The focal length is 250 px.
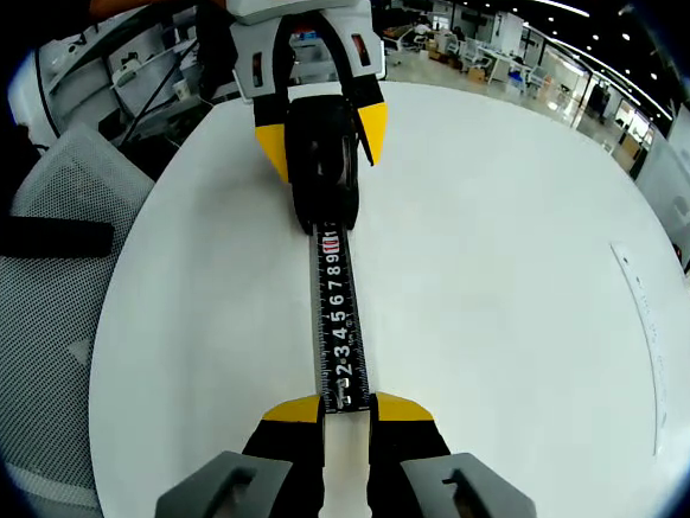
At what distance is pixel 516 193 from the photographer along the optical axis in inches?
8.38

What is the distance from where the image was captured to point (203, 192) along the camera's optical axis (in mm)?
224

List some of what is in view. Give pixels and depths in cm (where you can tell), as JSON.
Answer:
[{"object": "white power strip", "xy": [641, 327]}, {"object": "black tape measure case", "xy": [323, 161], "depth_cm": 14.8}, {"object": "grey mesh chair", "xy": [37, 256]}]

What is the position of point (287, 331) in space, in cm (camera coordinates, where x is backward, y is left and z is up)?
(-14.5, 3.5, -4.3)

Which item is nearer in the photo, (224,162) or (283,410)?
(283,410)

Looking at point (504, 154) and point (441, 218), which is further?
point (504, 154)

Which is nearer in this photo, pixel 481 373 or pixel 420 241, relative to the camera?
pixel 481 373

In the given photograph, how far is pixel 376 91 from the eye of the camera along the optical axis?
0.479ft

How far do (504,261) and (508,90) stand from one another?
4679 mm

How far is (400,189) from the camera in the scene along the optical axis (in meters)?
0.211

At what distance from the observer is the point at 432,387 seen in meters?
0.123

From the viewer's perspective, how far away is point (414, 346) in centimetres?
13.7

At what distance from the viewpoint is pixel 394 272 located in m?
0.166

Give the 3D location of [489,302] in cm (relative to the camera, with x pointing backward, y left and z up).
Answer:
(-15.0, -9.9, -2.9)

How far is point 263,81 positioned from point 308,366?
0.607 ft

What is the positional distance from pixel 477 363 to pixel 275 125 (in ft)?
0.672

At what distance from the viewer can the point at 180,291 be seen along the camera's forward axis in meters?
0.161

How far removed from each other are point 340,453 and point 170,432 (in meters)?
0.112
